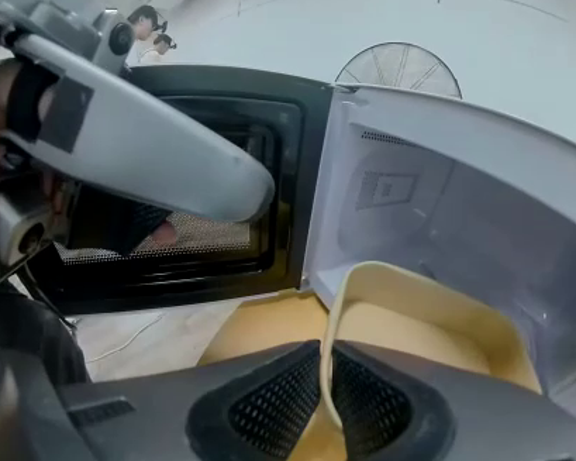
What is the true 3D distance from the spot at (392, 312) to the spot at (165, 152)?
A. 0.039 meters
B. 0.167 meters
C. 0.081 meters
B.
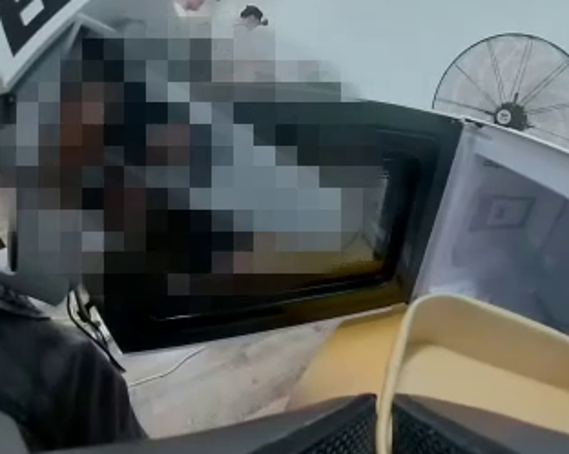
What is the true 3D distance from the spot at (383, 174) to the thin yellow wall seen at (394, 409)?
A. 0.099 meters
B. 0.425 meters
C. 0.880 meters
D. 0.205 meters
D.
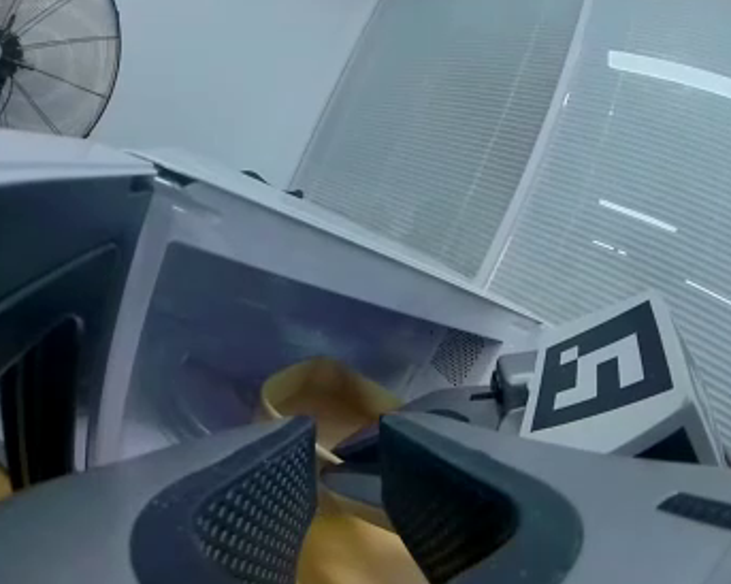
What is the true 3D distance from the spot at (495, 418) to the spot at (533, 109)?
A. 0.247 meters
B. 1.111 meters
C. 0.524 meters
B.
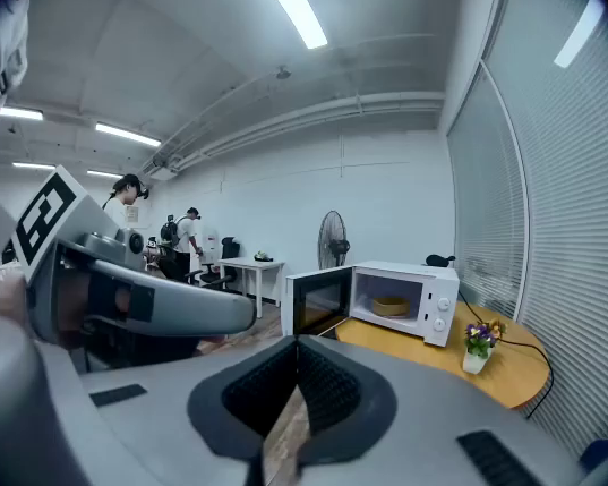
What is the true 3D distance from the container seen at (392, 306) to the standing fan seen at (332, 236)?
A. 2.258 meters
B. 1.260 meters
B.
